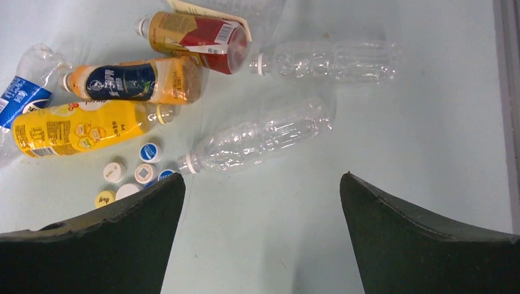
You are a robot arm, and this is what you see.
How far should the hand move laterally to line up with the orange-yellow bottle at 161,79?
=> 0.142 meters to the left
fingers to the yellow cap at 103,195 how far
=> 0.331 meters
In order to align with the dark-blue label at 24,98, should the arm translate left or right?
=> Left
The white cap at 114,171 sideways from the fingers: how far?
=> 0.218 meters to the left
